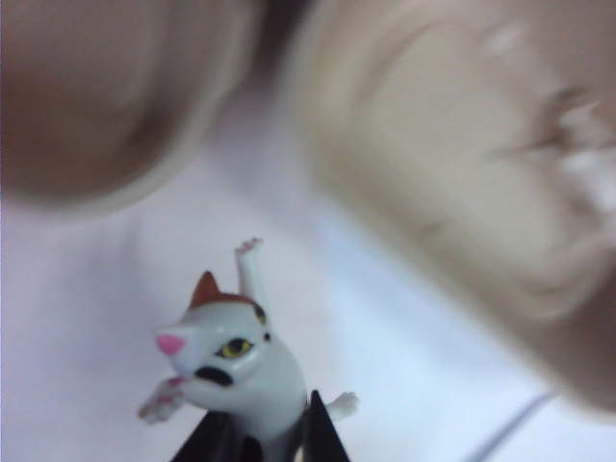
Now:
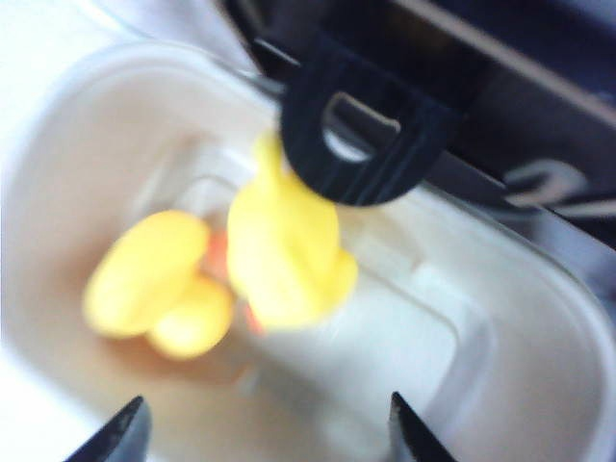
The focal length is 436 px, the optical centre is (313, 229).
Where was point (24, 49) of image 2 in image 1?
out of view
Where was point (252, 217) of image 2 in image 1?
out of view
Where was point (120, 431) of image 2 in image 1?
on the gripper
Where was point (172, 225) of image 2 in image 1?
out of view
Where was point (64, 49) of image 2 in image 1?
out of view
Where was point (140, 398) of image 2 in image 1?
on the gripper
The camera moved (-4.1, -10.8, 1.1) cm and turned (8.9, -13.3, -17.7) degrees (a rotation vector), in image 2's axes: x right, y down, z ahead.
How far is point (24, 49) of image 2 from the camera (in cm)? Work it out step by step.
Match in image 1: out of view, so can't triangulate
Estimated depth ≈ 19.1 cm
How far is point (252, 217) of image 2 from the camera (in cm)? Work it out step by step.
Match in image 1: out of view, so can't triangulate
Estimated depth ≈ 12.8 cm
